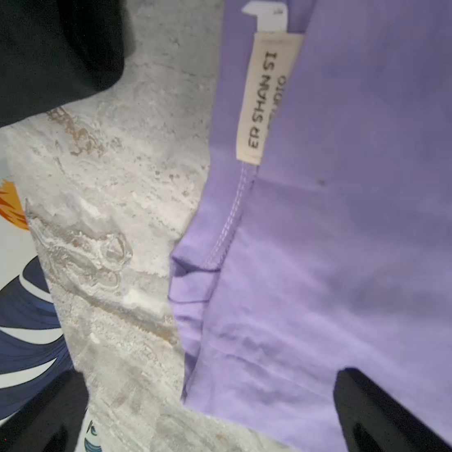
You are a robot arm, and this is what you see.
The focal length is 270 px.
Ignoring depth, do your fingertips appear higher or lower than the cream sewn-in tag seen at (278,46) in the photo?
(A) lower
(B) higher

(A)

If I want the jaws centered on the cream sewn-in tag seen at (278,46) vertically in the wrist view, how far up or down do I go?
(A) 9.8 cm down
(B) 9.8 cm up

(B)

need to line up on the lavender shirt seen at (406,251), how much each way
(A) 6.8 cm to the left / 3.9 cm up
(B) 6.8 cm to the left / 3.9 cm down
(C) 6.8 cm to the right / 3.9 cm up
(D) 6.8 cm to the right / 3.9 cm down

(C)

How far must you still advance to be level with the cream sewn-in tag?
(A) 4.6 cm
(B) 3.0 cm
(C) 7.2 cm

(A)

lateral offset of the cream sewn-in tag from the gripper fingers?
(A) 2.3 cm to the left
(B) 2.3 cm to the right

(B)

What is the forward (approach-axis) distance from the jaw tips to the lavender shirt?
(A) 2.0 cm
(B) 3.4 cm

(A)

